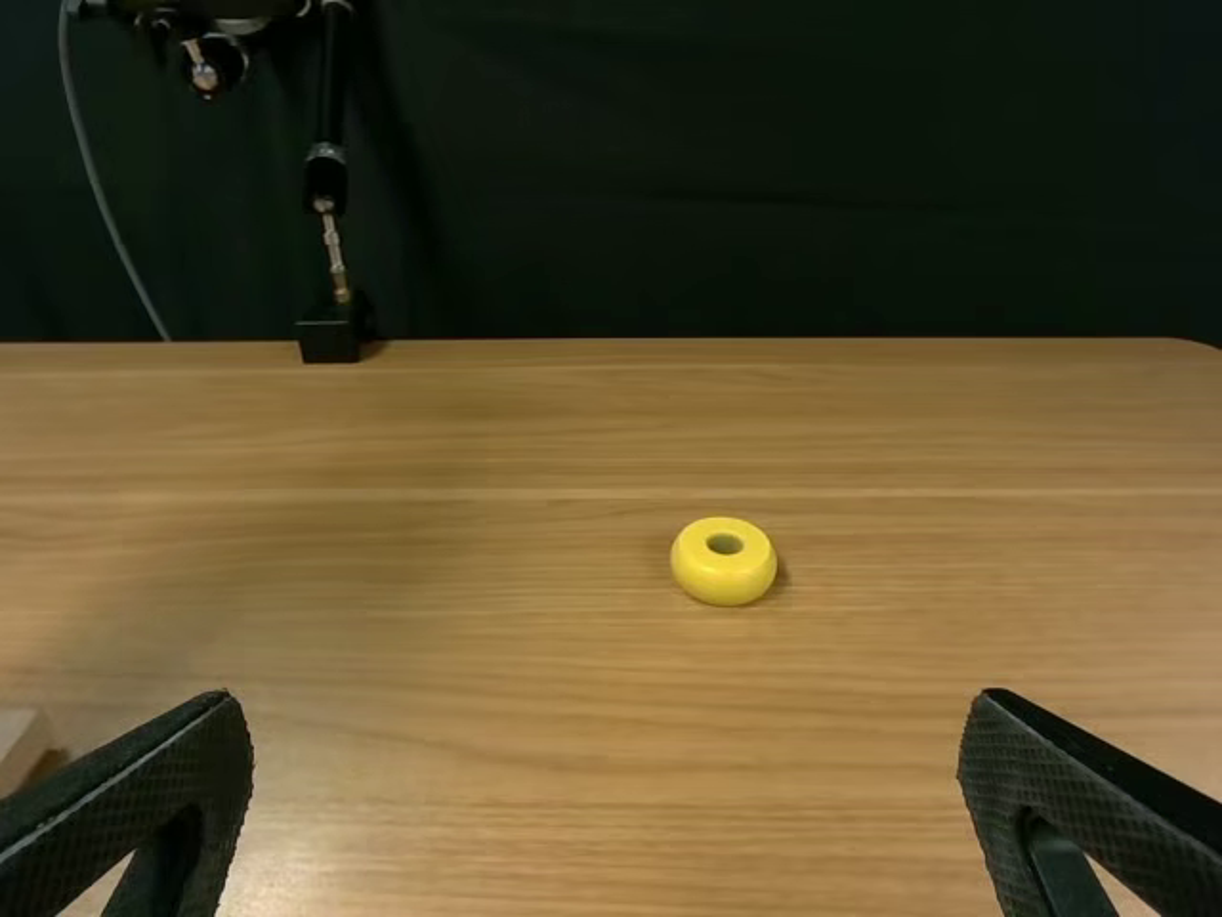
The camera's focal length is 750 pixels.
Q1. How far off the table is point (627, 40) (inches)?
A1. 8.5 in

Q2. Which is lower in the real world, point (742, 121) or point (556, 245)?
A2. point (556, 245)

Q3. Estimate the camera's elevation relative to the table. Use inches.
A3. 9.2 in

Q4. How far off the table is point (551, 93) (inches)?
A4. 7.0 in

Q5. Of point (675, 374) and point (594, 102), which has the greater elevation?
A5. point (594, 102)

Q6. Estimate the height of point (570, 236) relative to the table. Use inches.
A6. 2.5 in

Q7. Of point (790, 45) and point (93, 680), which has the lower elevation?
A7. point (93, 680)

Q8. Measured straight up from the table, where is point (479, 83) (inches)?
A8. 7.4 in

